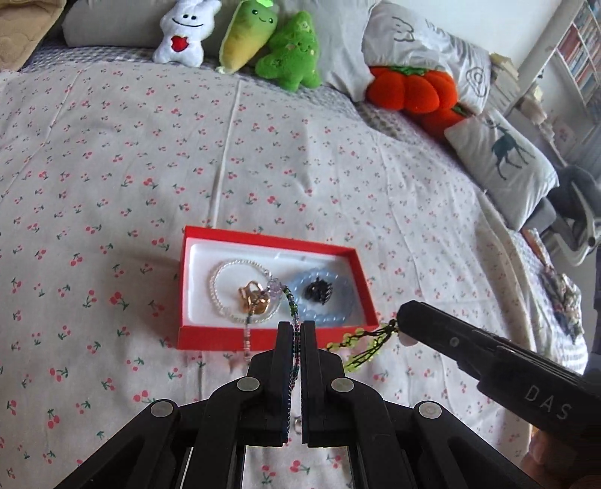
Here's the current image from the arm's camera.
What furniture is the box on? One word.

Bed

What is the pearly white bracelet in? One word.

Box

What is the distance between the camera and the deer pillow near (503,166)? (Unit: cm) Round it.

67cm

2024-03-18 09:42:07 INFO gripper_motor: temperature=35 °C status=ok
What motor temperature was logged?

The logged motor temperature was 35 °C.

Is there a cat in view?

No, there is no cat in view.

